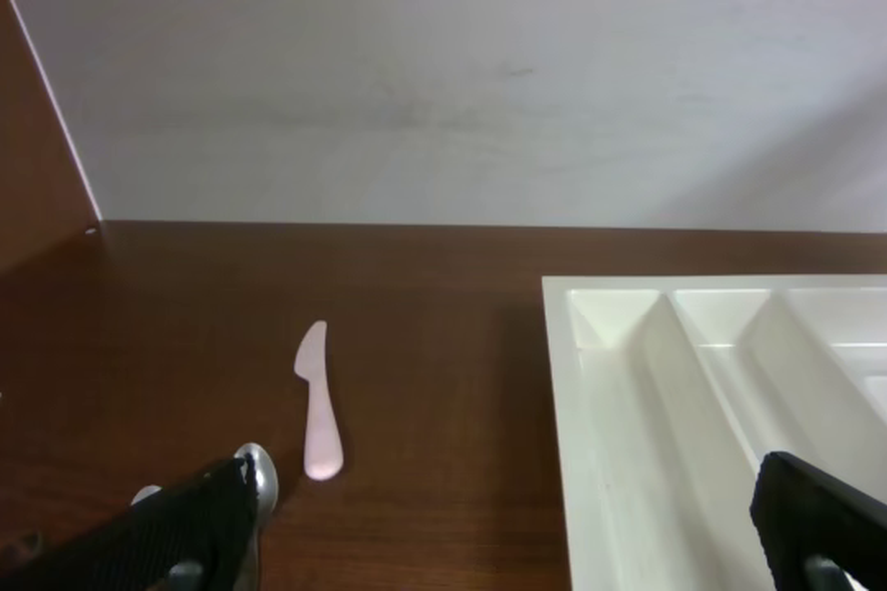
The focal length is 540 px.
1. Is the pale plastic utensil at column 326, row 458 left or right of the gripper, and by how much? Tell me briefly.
Should be 10.5 cm left.
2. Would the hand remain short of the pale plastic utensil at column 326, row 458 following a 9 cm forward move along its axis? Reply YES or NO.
YES
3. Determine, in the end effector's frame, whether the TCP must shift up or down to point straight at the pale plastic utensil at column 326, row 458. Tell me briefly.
It's down.
